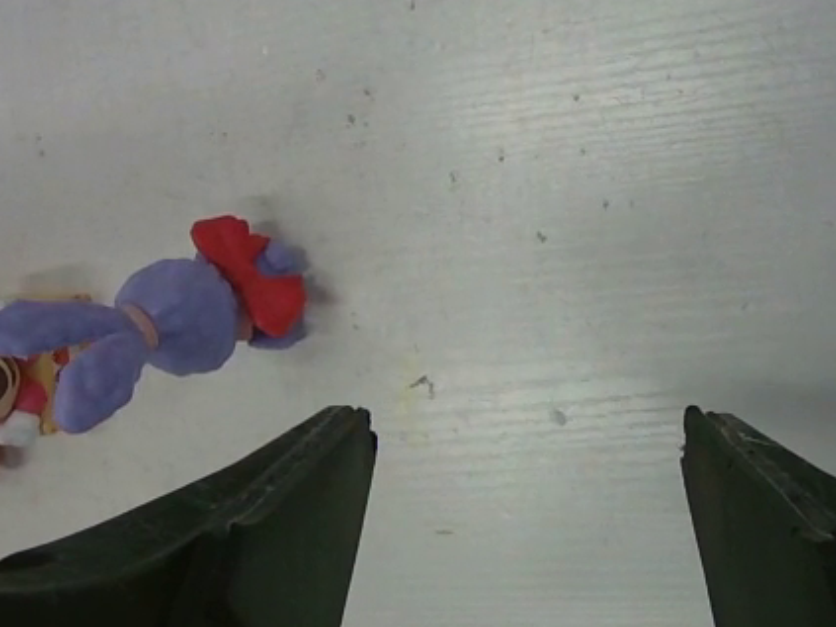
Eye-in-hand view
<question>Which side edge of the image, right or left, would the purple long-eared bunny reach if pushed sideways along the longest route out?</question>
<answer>Right.</answer>
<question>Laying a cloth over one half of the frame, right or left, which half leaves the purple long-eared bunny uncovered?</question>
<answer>Right.</answer>
